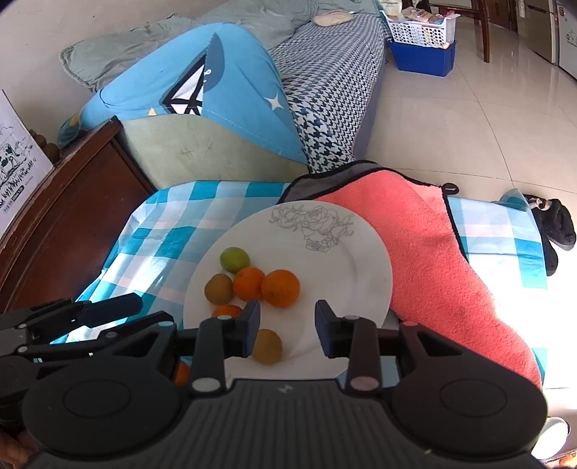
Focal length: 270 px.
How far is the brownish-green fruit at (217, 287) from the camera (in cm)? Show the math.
True span ≈ 2.8 cm
Endpoints: (210, 280), (230, 300)
Apparent span = √((230 - 210)² + (300 - 280)²) = 28 px
Depth = focal length · true span / apparent span = 270 · 2.8 / 28 = 27.0 cm
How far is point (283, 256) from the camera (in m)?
0.273
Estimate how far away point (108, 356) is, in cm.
5.9
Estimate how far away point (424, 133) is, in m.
0.856
